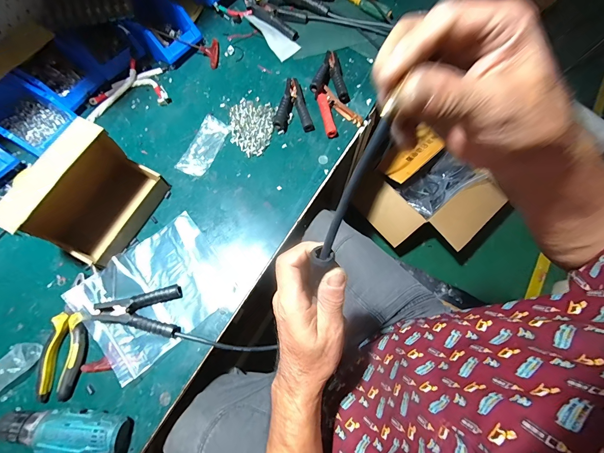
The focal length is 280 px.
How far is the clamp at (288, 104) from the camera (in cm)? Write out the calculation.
Edges: (286, 80), (286, 131)
Physical size ≈ 11.6 cm
Size in pixels = 131 - 80 = 51 px
Depth = focal length × physical size / size in pixels = 280 × 11.6 / 51 = 63.7 cm
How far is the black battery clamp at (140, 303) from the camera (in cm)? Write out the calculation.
Edges: (93, 308), (179, 328)
Physical size ≈ 15.4 cm
Size in pixels = √((179 - 93)² + (328 - 308)²) = 88 px
Depth = focal length × physical size / size in pixels = 280 × 15.4 / 88 = 49.0 cm
